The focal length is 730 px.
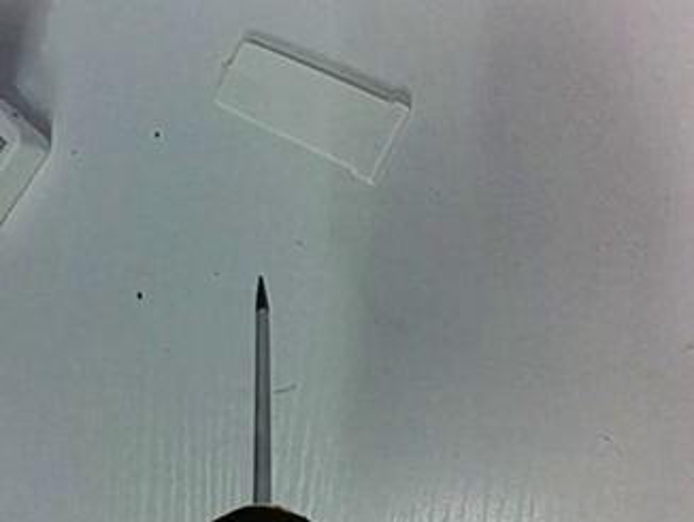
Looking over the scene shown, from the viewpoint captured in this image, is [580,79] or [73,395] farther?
[73,395]

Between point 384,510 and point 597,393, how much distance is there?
0.241 ft

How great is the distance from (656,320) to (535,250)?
4.2 centimetres

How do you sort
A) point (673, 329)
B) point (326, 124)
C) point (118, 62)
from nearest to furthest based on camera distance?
point (673, 329), point (326, 124), point (118, 62)

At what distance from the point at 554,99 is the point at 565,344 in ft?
0.240

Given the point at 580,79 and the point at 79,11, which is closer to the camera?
the point at 580,79

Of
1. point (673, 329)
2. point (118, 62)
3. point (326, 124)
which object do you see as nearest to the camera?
point (673, 329)

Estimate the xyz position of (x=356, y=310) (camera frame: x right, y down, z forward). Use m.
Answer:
(0.003, 0.015, 0.224)

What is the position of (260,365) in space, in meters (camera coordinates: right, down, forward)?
(-0.027, 0.033, 0.226)

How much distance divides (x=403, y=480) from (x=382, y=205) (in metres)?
0.084

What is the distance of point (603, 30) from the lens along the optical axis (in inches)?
8.36

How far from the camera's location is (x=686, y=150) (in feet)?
0.670

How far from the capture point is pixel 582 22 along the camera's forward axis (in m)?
0.214

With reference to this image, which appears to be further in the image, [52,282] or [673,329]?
[52,282]

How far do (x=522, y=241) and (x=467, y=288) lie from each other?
22 millimetres

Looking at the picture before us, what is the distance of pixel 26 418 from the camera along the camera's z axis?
0.249 metres

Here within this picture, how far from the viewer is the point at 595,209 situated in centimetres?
20.9

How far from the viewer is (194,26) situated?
9.64 inches

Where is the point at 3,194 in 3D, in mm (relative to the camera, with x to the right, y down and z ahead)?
(-126, -25, 249)

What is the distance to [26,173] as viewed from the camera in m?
0.251

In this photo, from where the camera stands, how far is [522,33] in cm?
21.8

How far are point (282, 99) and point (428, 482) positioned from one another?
0.129 metres

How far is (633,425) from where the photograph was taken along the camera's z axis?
0.662ft
